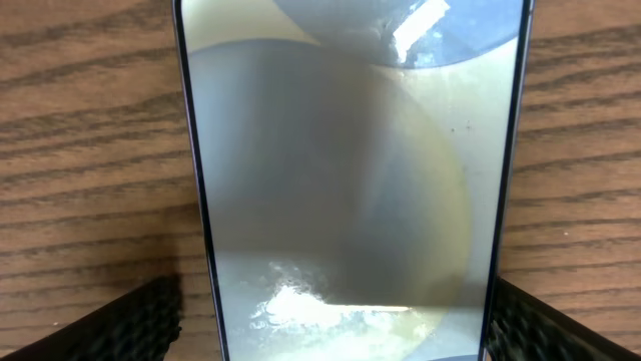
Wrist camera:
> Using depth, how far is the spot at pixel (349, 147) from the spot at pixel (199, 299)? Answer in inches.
Approximately 2.5 in.
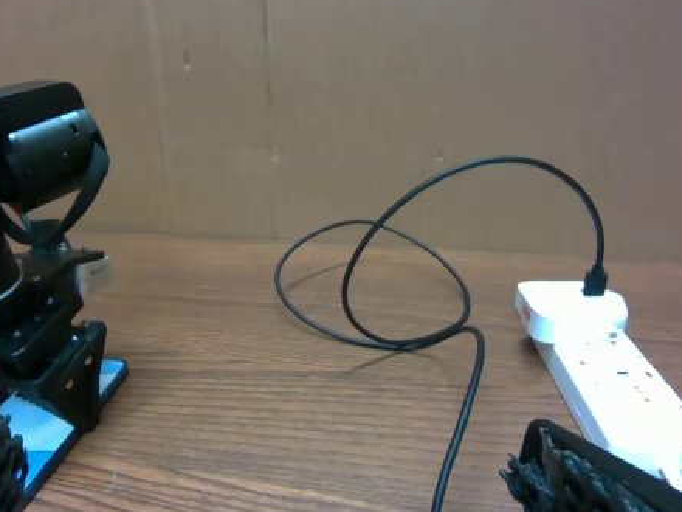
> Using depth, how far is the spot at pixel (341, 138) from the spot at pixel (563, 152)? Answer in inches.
Approximately 9.3 in.
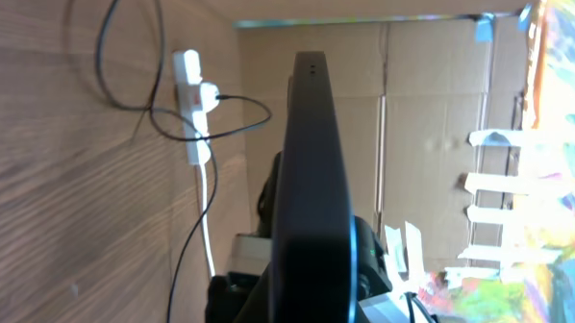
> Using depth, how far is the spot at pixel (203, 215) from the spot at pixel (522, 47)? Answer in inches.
Approximately 40.8 in.
